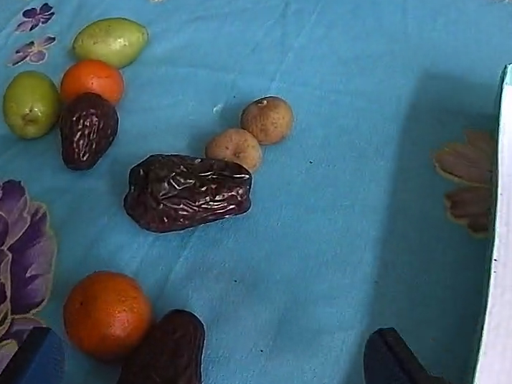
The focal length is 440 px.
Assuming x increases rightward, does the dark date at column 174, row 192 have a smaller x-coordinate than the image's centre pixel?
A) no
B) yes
B
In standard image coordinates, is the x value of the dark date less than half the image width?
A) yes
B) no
A
